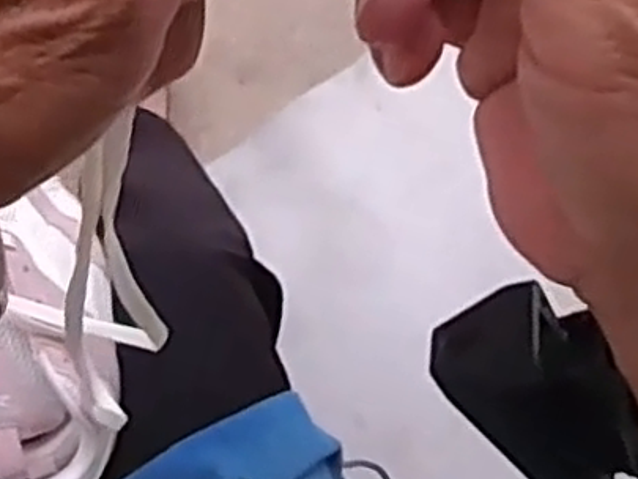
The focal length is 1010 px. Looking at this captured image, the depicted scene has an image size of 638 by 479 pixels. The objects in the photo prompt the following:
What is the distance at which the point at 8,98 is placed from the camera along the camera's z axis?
157mm

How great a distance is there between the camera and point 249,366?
1.835 feet

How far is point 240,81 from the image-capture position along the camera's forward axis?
42.38 inches

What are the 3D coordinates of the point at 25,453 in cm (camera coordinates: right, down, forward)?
(-15.7, 11.4, 51.8)

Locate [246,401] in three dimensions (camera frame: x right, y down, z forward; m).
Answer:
(-0.040, 0.089, 0.550)

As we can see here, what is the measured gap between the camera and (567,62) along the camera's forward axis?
0.181 metres

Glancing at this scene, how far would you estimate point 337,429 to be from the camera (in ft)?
3.212

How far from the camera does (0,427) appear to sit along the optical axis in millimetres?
506

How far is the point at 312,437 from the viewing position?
0.568 meters

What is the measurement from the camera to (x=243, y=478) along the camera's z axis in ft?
1.705

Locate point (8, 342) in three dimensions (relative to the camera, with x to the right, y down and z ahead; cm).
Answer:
(-16.1, 5.3, 50.7)

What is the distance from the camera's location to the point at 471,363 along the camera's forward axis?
27.4cm
